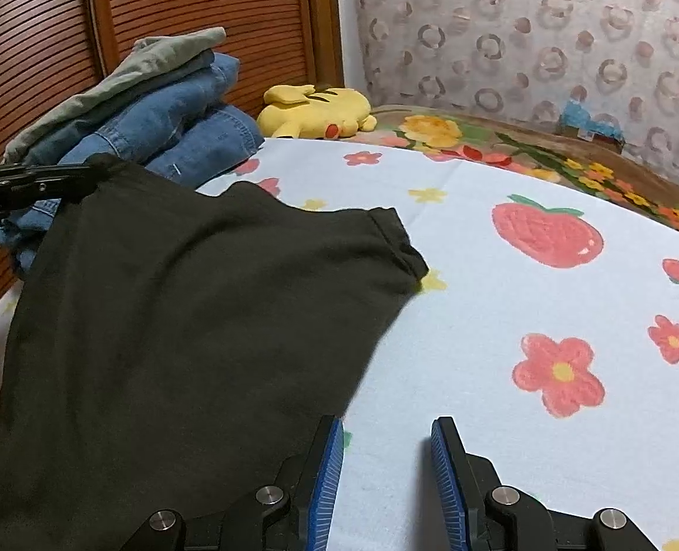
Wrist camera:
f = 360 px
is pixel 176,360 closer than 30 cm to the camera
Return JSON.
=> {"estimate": true}
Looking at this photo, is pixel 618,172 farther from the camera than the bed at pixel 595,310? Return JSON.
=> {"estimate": true}
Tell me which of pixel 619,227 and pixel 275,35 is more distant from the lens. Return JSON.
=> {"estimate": "pixel 275,35"}
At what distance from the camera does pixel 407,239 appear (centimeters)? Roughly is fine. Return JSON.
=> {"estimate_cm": 20}
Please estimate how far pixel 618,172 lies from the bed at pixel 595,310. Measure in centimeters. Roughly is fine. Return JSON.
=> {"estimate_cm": 104}
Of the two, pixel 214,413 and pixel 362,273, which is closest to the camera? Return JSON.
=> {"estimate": "pixel 214,413"}
